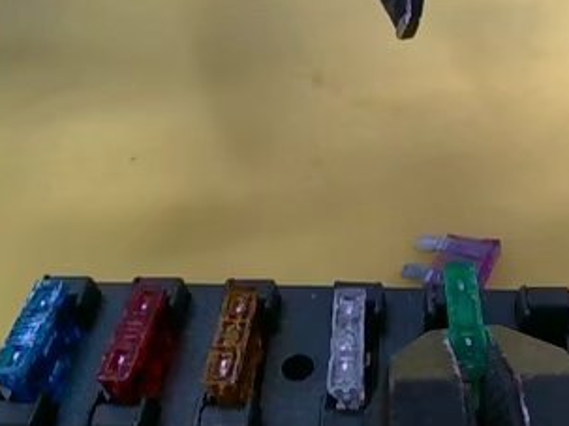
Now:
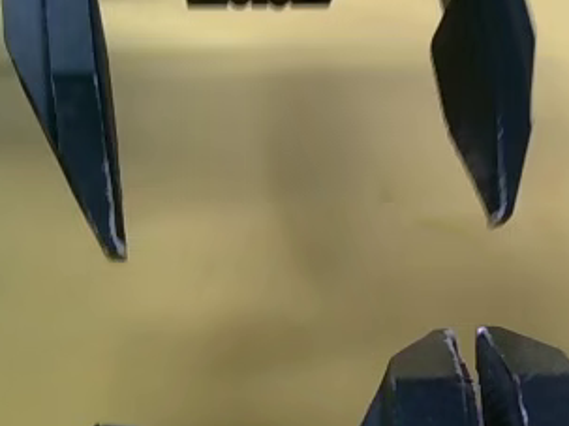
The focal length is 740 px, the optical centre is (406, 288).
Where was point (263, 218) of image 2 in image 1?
[191, 112]
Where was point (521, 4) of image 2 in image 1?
out of view
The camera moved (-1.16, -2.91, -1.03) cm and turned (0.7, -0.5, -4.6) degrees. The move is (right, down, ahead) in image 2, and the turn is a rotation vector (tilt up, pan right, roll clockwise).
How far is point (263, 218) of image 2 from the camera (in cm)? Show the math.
Same point in image 1: (191, 112)
Lens distortion: small
Without the rotation = (191, 112) rotated by (-0.7, 0.5, 4.6) degrees = (213, 106)
Parallax in y = 106 - 218 = -112 px
Pixels from centre = 106 - 288 = -182 px
Depth = (focal length × move down - pixels from centre × move ahead) / parallax = (740 × (-2.91) - (-182) × (-1.03)) / (-112) = (-2153.4 - 187.46) / (-112) = -2340.86 / (-112) = 20.9 cm
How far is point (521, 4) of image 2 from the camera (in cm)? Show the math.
Same point in image 1: out of view, so can't triangulate
Depth ≈ 15.2 cm
